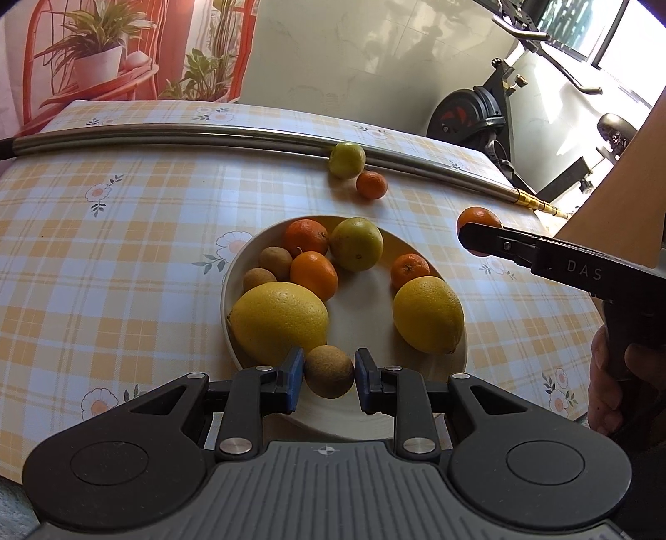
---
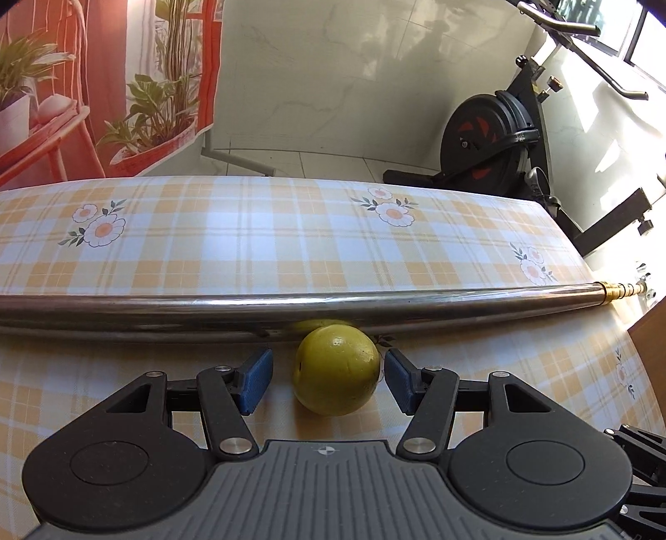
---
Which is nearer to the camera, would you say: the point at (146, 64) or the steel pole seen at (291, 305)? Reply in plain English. It's the steel pole seen at (291, 305).
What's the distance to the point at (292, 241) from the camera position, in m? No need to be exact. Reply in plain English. Somewhere near 0.24 meters.
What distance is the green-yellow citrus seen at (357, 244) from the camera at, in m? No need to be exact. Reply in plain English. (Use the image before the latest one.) About 0.25 meters from the camera.
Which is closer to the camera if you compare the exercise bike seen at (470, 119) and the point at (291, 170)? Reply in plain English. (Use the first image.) The point at (291, 170) is closer to the camera.
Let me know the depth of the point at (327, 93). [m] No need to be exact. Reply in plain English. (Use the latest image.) The depth is 1.06 meters.
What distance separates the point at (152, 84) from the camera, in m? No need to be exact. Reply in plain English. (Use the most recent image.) Maybe 0.58 meters.
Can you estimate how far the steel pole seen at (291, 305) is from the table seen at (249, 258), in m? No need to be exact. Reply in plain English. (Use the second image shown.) Around 0.07 meters.
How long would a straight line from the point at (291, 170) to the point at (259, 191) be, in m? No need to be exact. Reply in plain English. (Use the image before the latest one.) My estimate is 0.06 meters.
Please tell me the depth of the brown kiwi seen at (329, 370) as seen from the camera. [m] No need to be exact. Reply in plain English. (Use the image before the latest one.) Roughly 0.13 meters from the viewpoint.
